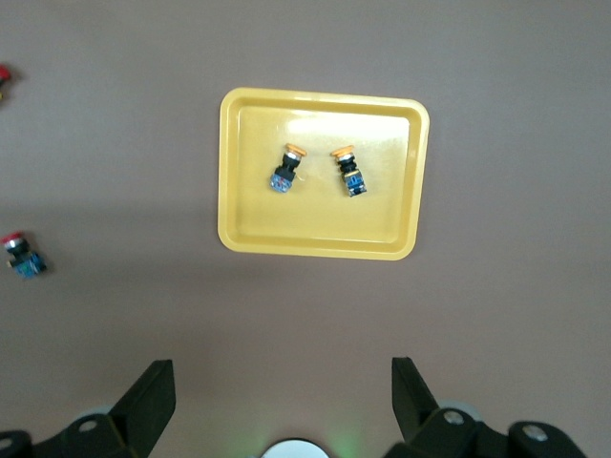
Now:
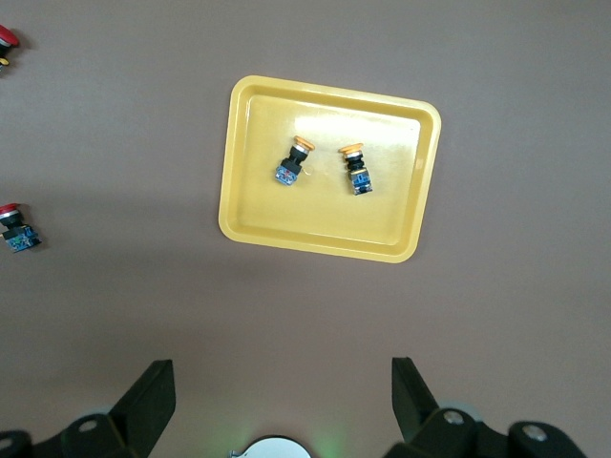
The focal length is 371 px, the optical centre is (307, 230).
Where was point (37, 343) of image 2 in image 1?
[52, 365]
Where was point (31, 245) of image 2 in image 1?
[38, 271]
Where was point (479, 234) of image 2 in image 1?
[476, 225]
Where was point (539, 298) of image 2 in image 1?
[541, 283]
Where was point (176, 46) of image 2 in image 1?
[162, 65]
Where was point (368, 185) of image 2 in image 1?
[362, 186]
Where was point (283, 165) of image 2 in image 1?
[276, 173]
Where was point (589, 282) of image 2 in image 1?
[590, 264]
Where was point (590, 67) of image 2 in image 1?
[573, 51]
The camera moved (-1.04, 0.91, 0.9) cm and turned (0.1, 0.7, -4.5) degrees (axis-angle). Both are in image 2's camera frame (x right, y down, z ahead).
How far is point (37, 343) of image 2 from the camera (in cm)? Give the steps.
In image 1: (52, 365)
Lens distortion: small
With the camera's turn undone = (52, 365) rotated by (-0.1, -0.7, 4.5) degrees = (35, 346)
Shift in y = 346 - 343 = 3 px, too small to triangulate
Depth ≈ 67.9 cm
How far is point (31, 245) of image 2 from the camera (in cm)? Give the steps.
In image 1: (38, 271)
Lens distortion: small
With the camera's turn undone = (38, 271) rotated by (-0.1, -0.7, 4.5) degrees = (29, 250)
Shift in y = 250 - 245 = 5 px, too small to triangulate
Depth ≈ 62.8 cm
